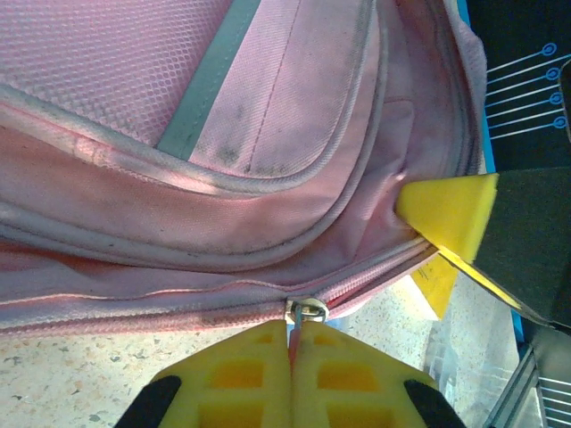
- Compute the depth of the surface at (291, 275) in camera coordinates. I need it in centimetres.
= 12.9
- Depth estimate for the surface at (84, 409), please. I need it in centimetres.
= 16.1
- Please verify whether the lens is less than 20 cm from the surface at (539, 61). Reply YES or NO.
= NO.
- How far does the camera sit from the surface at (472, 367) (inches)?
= 17.2
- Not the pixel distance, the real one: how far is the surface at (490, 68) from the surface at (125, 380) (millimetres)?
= 662
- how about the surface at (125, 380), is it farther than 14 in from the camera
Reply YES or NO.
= NO.
